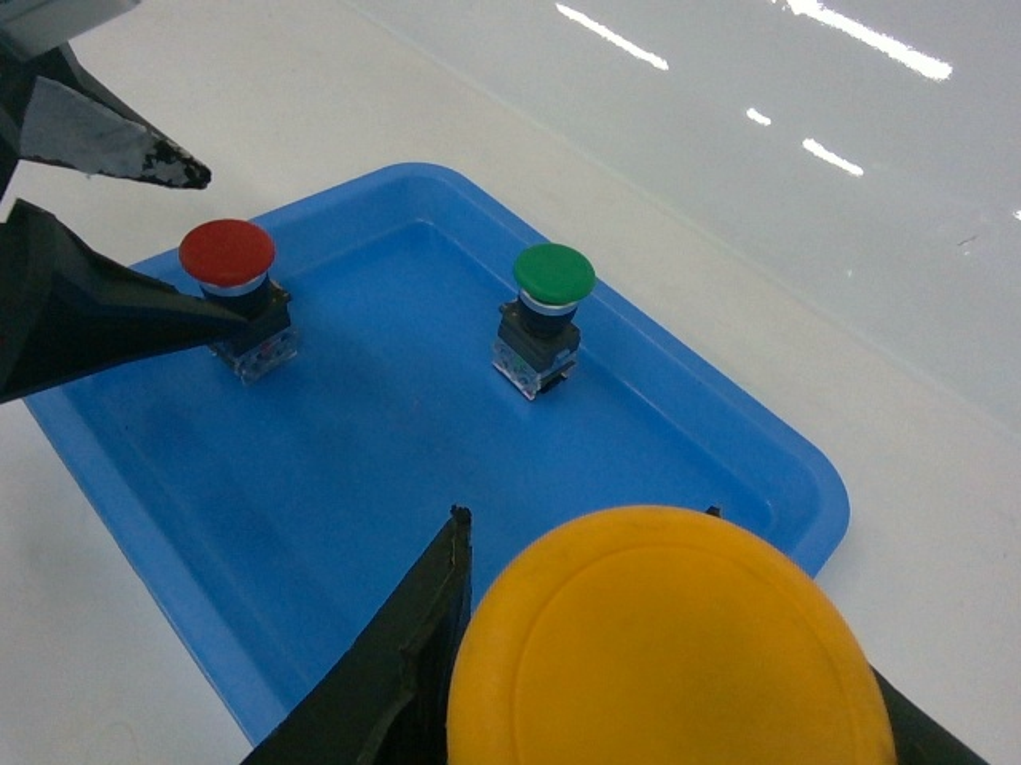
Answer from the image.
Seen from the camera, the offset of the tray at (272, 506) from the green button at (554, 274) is 125 millimetres left, 105 millimetres down and 11 millimetres back.
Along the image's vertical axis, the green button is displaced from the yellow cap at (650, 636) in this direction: up.
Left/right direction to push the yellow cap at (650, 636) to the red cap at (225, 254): left.
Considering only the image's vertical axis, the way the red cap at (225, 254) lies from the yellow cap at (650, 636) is up.
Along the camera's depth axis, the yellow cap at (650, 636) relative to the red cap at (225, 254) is closer.
